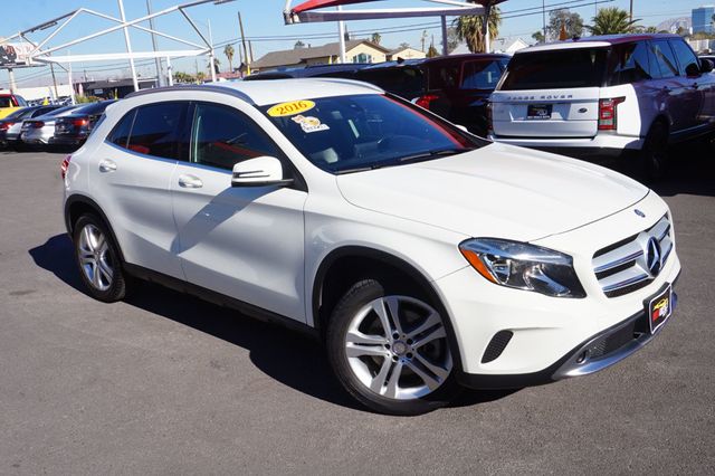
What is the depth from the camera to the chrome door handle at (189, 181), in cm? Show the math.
Opposite edges: (178, 180), (202, 182)
True size across the line of sight ≈ 14.0 cm
Size in pixels = √((202 - 178)² + (182 - 180)²) = 24 px
Focal length ≈ 650 px
Depth = focal length × true size / size in pixels = 650 × 14.0 / 24 = 379.2 cm
